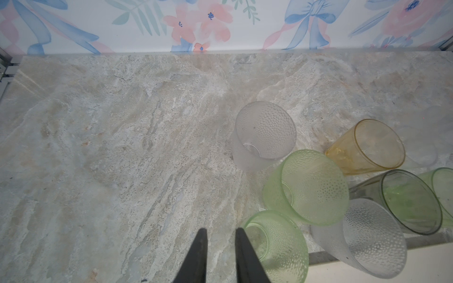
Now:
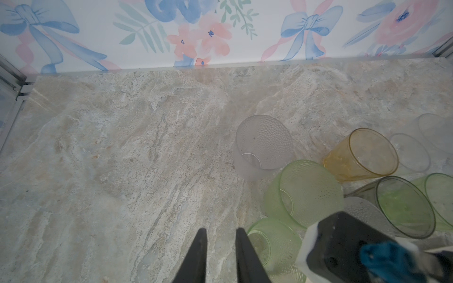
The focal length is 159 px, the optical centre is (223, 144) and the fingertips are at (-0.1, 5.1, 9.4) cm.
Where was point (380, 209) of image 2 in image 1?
[385, 206]
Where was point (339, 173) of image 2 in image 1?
[341, 166]
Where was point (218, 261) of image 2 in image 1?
[214, 254]
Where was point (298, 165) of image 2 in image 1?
[301, 155]
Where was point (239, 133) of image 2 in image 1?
[239, 121]
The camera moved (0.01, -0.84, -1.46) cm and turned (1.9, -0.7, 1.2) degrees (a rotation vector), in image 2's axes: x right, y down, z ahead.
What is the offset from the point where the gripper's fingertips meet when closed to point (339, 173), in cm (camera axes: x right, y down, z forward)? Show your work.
Match in image 1: (341, 166)
Lens distortion: small
With the camera's turn undone = (341, 166) rotated by (-1.9, 0.7, -1.2) degrees = (345, 169)
Shift in x = 345 − 339 = 6 px, too small to triangulate
Estimated depth ≈ 27.4 cm
Right of the camera ≈ 20.0 cm
Down from the camera ≈ 4.7 cm
Offset = (right, down, depth) − fingertips = (20.0, 4.7, 27.4) − (-0.1, 5.1, 9.4) = (20.1, -0.4, 18.0) cm
Would the fingertips close on that exact spot? no
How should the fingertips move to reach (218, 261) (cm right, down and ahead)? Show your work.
Match in image 1: (214, 254)
Lens distortion: small
With the camera's turn undone = (214, 254) rotated by (-1.9, 0.7, -1.2) degrees = (218, 262)
Shift in y = 262 − 261 = 1 px, too small to triangulate
Estimated depth ≈ 23.5 cm
Right of the camera ≈ -0.7 cm
Down from the camera ≈ 16.1 cm
Offset = (right, down, depth) − fingertips = (-0.7, 16.1, 23.5) − (-0.1, 5.1, 9.4) = (-0.6, 11.0, 14.1) cm
Would the fingertips close on that exact spot? no
